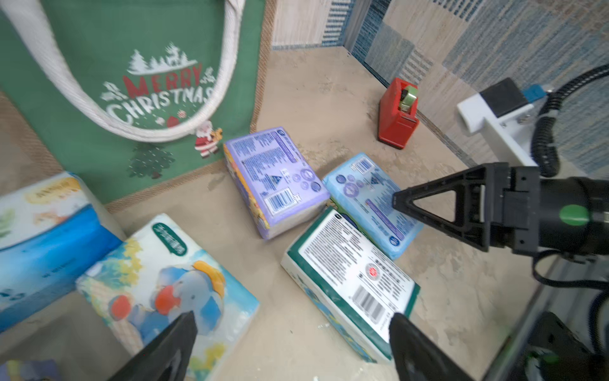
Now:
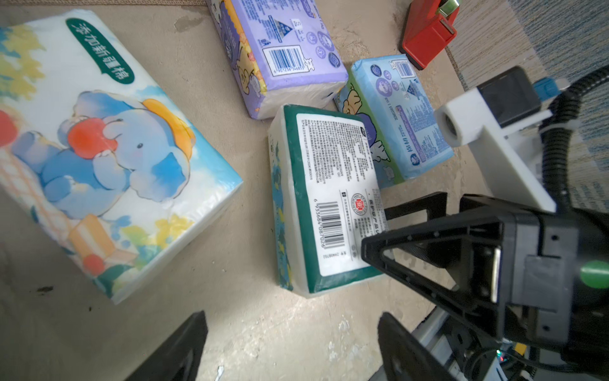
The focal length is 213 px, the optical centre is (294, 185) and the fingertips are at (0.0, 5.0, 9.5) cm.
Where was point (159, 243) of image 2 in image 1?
[208, 366]
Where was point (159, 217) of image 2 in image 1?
[207, 347]
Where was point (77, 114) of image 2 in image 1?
[159, 285]
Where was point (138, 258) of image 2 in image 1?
[196, 380]
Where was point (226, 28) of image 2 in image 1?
[239, 185]
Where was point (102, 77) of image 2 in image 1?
[171, 256]
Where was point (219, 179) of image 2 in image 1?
[243, 307]
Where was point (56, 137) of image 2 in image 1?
[149, 304]
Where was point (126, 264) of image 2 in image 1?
out of view
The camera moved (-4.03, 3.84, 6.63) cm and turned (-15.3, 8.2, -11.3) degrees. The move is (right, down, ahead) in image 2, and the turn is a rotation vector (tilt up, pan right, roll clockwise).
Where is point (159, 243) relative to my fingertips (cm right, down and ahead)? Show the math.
Match in image 1: (208, 366)
Lens distortion: small, but non-square pixels can throw off triangulation
Estimated depth ≈ 11.0 cm
Right of the camera ≈ -7.0 cm
Down from the camera ≈ 2.8 cm
Offset = (right, down, depth) - fingertips = (-7.0, 2.8, 11.0) - (0.0, 5.0, 9.5) = (-7.0, -2.2, 1.5) cm
Between the fingers? no
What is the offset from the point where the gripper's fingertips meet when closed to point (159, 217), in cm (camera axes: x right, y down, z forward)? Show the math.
Match in image 1: (207, 347)
Lens distortion: small, but non-square pixels can throw off triangulation
Estimated depth ≈ 11.1 cm
Right of the camera = (x - centre x) * depth / focal length = (159 - 294) * 11.1 / 213 = -7.0 cm
Down from the camera = (y - centre y) * depth / focal length = (217 - 185) * 11.1 / 213 = 1.7 cm
Offset = (right, down, depth) - fingertips = (-7.0, 1.7, 11.1) - (0.0, 5.0, 9.5) = (-7.0, -3.3, 1.6) cm
Between the fingers? no
